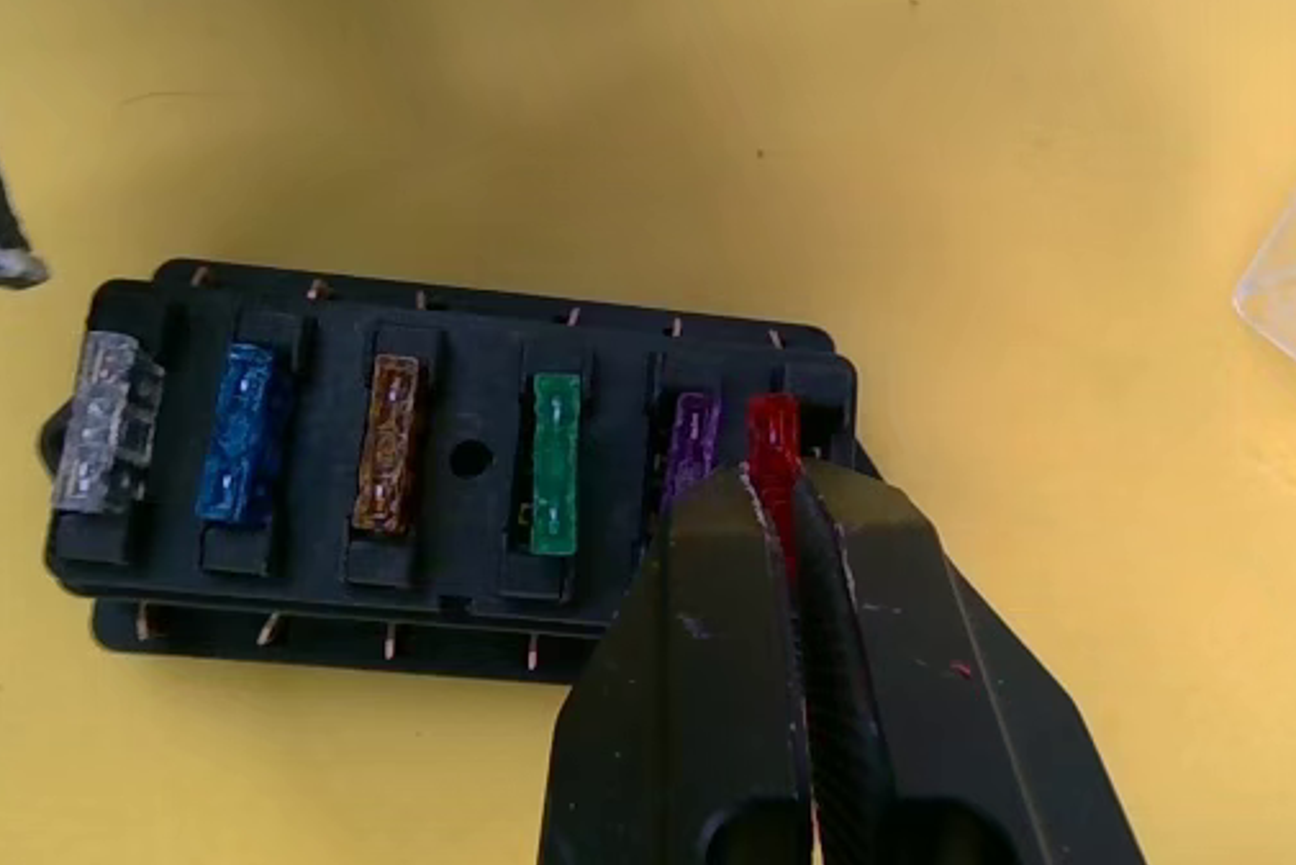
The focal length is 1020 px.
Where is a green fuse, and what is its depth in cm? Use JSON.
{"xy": [555, 527], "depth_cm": 11.6}
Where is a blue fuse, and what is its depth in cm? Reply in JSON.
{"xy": [257, 388], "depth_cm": 11.2}
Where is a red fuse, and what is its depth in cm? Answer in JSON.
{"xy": [771, 419], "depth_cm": 10.8}
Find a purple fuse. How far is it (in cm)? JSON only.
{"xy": [686, 450], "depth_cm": 12.3}
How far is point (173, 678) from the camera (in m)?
0.132
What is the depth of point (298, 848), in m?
0.129
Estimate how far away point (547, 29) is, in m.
0.153
